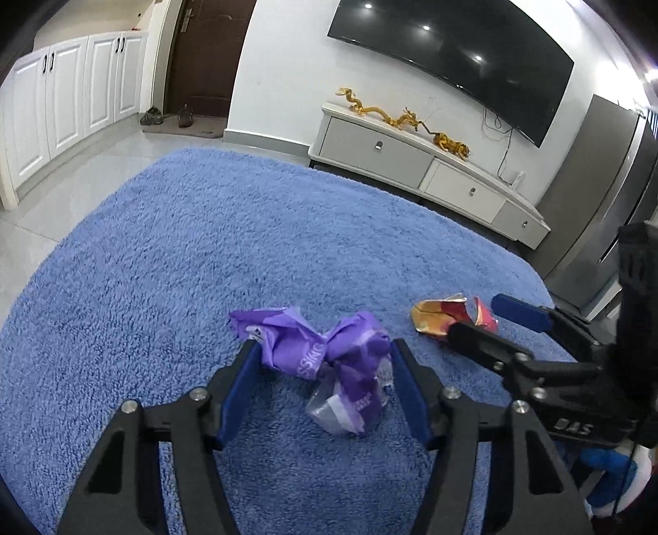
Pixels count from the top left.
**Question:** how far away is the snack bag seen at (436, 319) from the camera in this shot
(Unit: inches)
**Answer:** 5.9 inches.

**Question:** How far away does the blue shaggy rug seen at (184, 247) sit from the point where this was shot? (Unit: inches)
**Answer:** 6.0 inches.

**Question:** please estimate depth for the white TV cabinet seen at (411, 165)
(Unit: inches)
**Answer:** 48.0 inches.

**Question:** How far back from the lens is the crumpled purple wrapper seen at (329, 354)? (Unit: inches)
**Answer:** 3.9 inches.

